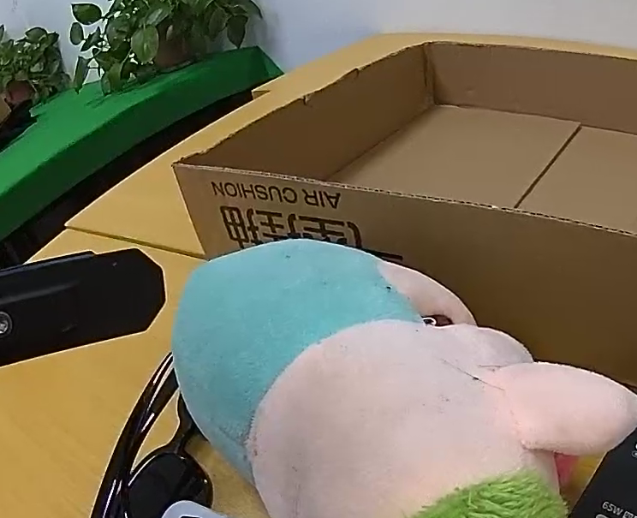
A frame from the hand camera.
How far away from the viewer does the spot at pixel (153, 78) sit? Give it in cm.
125.6 cm
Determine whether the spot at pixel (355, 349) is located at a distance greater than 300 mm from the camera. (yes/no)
No
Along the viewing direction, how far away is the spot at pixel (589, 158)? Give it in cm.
40.5 cm
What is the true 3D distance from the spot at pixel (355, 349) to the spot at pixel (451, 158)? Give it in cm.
33.1 cm
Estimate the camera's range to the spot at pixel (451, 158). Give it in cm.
44.0 cm
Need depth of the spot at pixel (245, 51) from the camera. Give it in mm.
1237 mm
